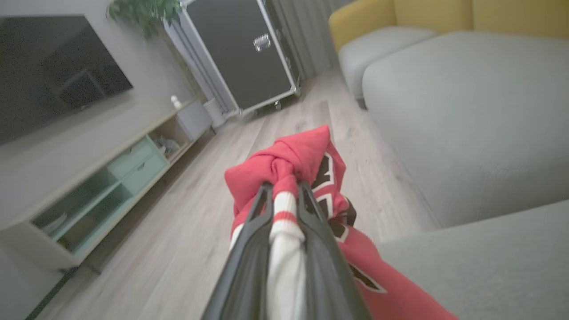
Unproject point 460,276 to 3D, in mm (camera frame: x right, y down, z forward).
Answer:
(212, 129, 254)

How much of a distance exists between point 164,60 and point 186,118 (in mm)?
1048

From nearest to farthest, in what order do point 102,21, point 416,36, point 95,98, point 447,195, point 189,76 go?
1. point 447,195
2. point 416,36
3. point 95,98
4. point 102,21
5. point 189,76

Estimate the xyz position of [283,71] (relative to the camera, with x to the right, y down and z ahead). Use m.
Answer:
(-0.016, -1.027, 2.256)

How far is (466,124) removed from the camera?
0.50 metres

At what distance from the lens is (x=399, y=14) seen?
6.390 feet

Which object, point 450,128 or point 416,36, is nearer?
point 450,128

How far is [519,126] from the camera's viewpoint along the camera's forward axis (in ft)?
1.39

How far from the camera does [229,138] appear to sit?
241.1 cm

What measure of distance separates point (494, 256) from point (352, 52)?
6.079ft

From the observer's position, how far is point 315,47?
10.053 feet

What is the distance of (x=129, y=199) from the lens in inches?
62.42

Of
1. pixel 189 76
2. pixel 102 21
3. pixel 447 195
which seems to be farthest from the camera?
pixel 189 76

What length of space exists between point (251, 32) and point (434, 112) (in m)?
2.02

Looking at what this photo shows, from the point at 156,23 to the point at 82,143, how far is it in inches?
69.73

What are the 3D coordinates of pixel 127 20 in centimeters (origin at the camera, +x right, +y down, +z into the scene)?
(-175.9, -167.8, 233.2)

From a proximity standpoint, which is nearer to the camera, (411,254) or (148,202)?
(411,254)

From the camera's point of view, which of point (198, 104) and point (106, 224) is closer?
point (106, 224)

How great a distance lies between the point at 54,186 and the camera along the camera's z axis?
1.43 metres

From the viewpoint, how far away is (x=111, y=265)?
1.32 m

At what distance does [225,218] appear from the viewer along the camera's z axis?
1245mm

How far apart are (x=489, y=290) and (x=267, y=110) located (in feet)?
8.62

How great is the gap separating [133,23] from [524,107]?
3377mm
